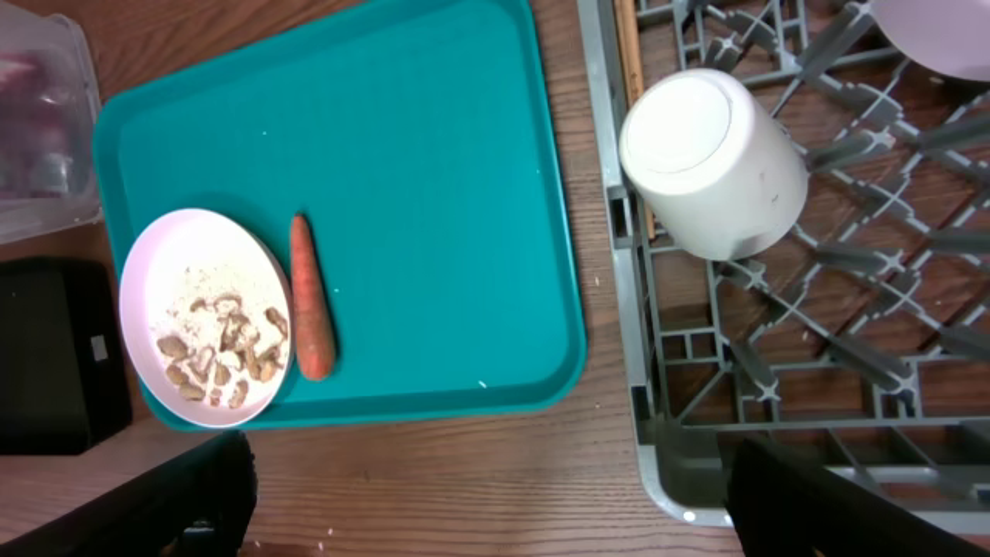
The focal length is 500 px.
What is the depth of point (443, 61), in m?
0.355
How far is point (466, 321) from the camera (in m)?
0.369
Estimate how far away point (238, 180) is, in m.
0.417
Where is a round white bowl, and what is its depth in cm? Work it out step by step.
Pixel: (194, 232)
Edges: (206, 211), (206, 426)
Span in the image = 426 - 211 = 215 px
Real span ~ 18.6 cm
Depth = focal length * real span / span in the image = 500 * 18.6 / 215 = 43.3 cm
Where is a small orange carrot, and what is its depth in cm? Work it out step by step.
Pixel: (314, 330)
Edges: (307, 221), (317, 380)
Span in the image = sqrt((317 - 307)**2 + (380 - 221)**2) = 159 px
Real span ~ 12.5 cm
Depth = focal length * real span / span in the image = 500 * 12.5 / 159 = 39.3 cm
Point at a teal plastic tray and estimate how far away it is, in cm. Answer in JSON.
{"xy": [365, 123], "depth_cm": 37.8}
